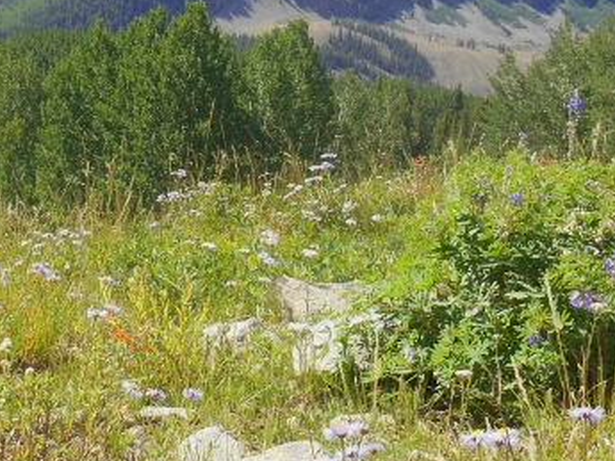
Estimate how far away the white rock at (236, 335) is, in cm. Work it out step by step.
Edge pixels: (202, 334), (261, 326)
Actual size ≈ 34.6 cm
Size in the image = √((261 − 202)² + (334 − 326)²) = 60 px
Focal length ≈ 890 px
Depth = focal length × actual size / size in the image = 890 × 34.6 / 60 = 513.2 cm
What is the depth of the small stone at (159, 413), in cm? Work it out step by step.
Edge pixels: (138, 412), (188, 412)
Actual size ≈ 22.9 cm
Size in the image = 188 − 138 = 50 px
Depth = focal length × actual size / size in the image = 890 × 22.9 / 50 = 407.6 cm
